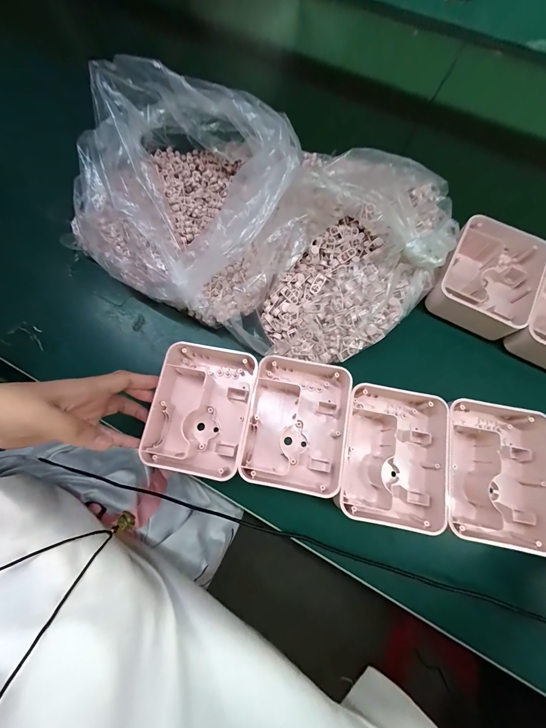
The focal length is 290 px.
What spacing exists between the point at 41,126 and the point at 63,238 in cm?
85.7

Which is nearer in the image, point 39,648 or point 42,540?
point 39,648

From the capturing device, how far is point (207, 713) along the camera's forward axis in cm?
17.2

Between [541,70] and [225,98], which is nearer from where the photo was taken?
[225,98]

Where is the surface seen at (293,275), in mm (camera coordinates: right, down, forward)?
(25, -107, 348)

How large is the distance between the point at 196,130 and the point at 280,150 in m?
0.13

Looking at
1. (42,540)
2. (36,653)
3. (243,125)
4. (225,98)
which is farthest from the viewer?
(243,125)

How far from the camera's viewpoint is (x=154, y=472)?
1.299 feet

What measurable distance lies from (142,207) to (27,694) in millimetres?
405

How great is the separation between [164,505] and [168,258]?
32.0 cm

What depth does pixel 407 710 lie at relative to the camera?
199 millimetres

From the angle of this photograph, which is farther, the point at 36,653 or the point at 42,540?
the point at 42,540

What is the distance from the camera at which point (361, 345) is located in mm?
329

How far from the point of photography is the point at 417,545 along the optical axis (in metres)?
0.34

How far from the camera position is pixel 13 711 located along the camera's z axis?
5.31 inches

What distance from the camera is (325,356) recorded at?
12.94 inches

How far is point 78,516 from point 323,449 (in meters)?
0.24

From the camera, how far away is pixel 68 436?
0.21 m

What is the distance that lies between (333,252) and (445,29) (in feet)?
1.68

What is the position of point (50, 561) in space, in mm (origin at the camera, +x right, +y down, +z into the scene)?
(-153, 136, 198)

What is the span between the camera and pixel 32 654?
153mm

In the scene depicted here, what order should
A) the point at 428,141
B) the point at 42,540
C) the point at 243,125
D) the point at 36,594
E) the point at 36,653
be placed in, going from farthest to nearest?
1. the point at 428,141
2. the point at 243,125
3. the point at 42,540
4. the point at 36,594
5. the point at 36,653

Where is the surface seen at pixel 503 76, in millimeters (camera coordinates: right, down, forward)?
(420, -524, 527)
